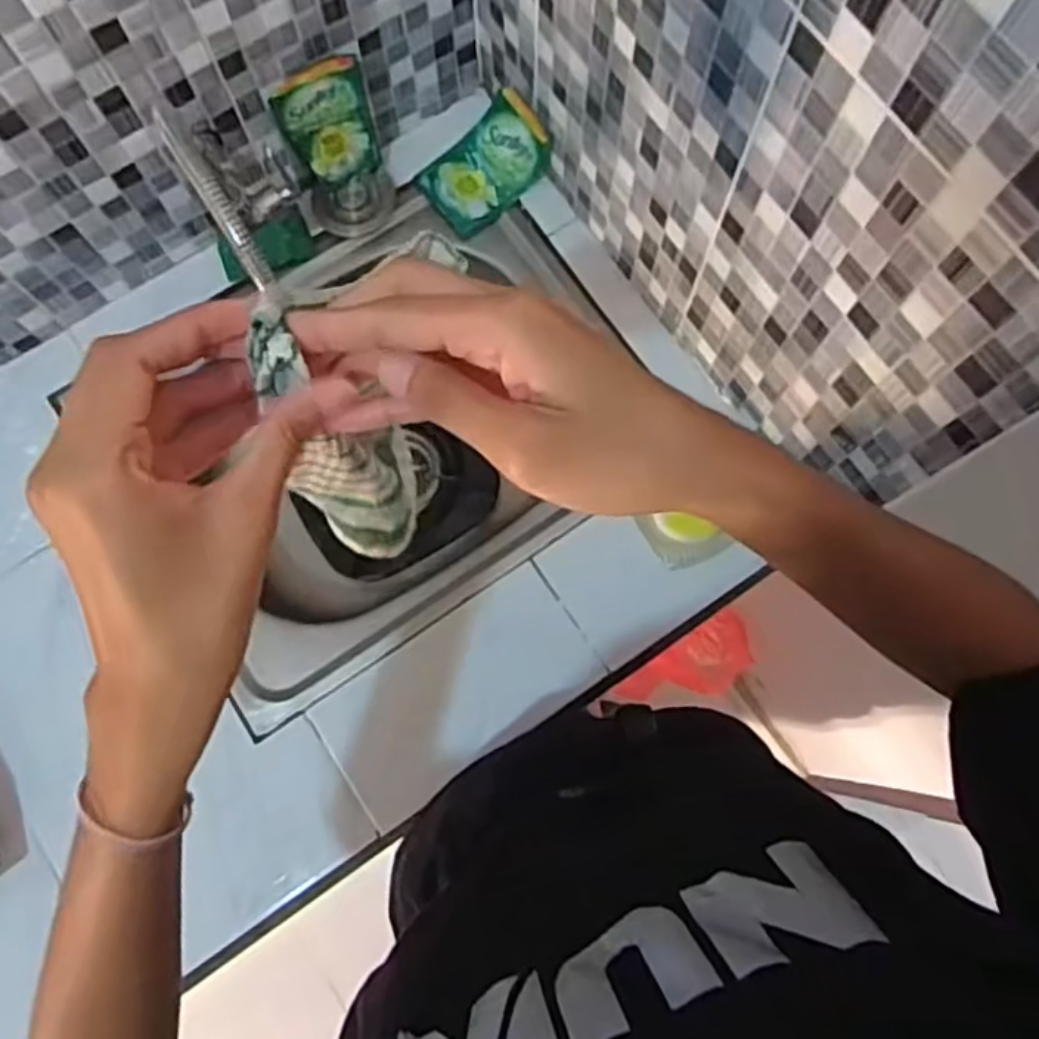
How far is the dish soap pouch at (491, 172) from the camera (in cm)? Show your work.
Edges: (536, 115), (439, 215)
Physical size ~ 14.2 cm
Size in the image = sqrt((536 - 439)**2 + (215 - 115)**2) = 139 px
Focal length ~ 840 px
Distance = focal length * physical size / size in the image = 840 * 14.2 / 139 = 85.8 cm
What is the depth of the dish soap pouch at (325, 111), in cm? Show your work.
Edges: (306, 66), (351, 177)
Physical size ~ 11.3 cm
Size in the image = sqrt((351 - 306)**2 + (177 - 66)**2) = 120 px
Distance = focal length * physical size / size in the image = 840 * 11.3 / 120 = 79.1 cm
